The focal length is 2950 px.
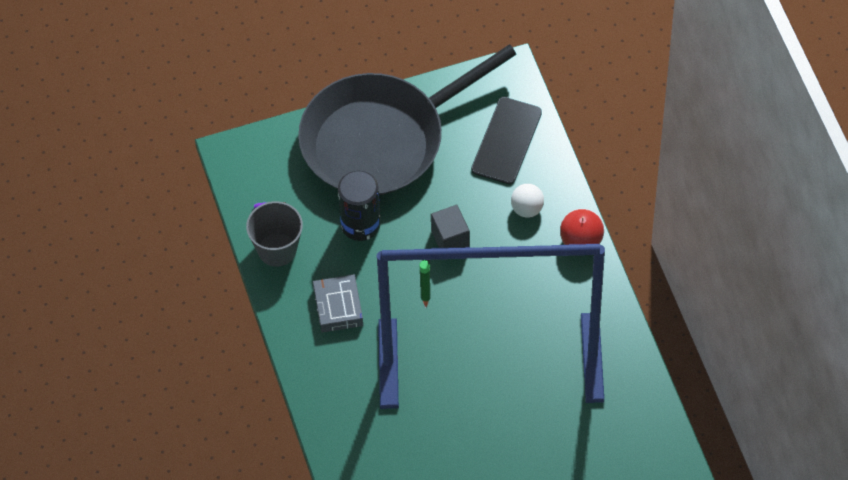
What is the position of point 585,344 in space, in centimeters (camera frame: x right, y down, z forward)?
(26.1, 16.9, 476.5)

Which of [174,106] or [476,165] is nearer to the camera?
[476,165]

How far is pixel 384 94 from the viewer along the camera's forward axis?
16.446ft

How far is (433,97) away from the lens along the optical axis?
4.971m

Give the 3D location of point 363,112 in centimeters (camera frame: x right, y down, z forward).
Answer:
(-10.3, -21.6, 500.8)

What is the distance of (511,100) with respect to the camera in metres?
5.010

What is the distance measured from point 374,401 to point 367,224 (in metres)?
0.304

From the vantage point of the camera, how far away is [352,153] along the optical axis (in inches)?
195.53

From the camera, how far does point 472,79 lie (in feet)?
16.327

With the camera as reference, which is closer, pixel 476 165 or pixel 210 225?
pixel 476 165

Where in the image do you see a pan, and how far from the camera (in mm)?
[379, 125], 4994 mm

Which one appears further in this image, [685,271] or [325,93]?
[685,271]

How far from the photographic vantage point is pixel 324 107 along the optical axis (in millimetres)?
4993

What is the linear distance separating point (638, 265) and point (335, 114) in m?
1.040

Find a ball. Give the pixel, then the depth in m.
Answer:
(527,200), 4.858 m

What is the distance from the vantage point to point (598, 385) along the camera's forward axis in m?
4.726

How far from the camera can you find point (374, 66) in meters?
6.085

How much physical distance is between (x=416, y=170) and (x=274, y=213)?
262 mm

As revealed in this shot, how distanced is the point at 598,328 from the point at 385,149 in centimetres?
54.3
